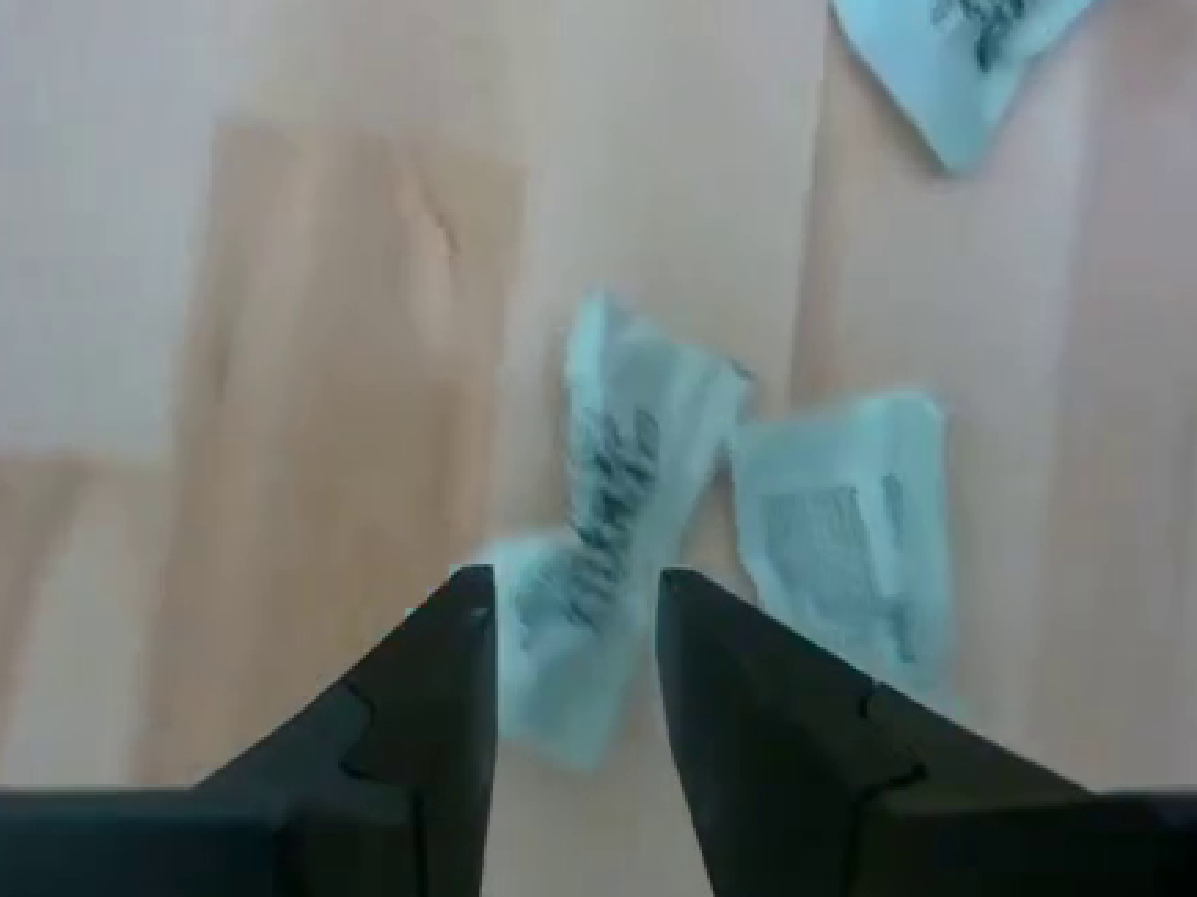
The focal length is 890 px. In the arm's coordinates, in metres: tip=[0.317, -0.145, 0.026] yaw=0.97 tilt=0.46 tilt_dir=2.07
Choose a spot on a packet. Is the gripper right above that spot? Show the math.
Packet: at (601, 510)
Going straight down, the gripper lands at: (550, 594)
Error right in the picture ≈ 0.007 m
Error up in the picture ≈ 0.011 m
Picture right, in the arm's axes = (cos(yaw), sin(yaw)) = (cos(0.97), sin(0.97)) = (0.565, 0.825)
Picture up, in the arm's axes = (-sin(yaw), cos(yaw)) = (-0.825, 0.565)
Move = error right · picture right + error up · picture up = 0.007 · (0.565, 0.825) + 0.011 · (-0.825, 0.565) = (-0.005, 0.012) m
New position = tip + move = (0.317, -0.145) + (-0.005, 0.012) = (0.312, -0.133) m
Length of the move = √((-0.005)² + 0.012²) = 0.013 m
Lined up (within 0.02 m)? 0.013 < 0.02, so yes
